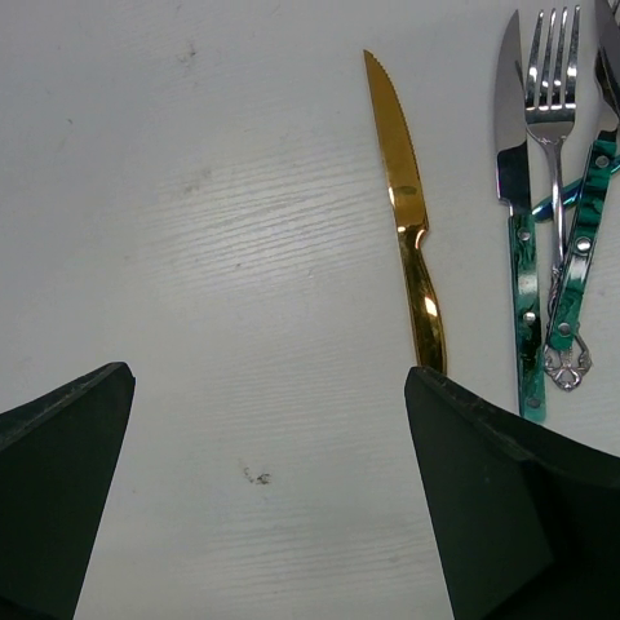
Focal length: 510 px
### When swapping the gold knife @ (x=410, y=220) and the silver fork @ (x=553, y=155), which object travels toward the right of the frame: the gold knife @ (x=410, y=220) or the silver fork @ (x=553, y=155)? Answer in JSON.
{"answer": "the gold knife"}

### If the robot pushed the gold knife @ (x=410, y=220) sideways toward the silver fork @ (x=553, y=155), would it push to the right or left, as seen by the camera? Answer in JSON.
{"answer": "right"}

